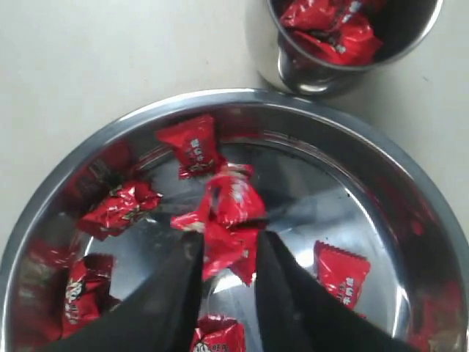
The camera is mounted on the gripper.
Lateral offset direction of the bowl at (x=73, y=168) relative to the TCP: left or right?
Left

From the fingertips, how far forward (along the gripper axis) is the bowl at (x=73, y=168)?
0.055 m

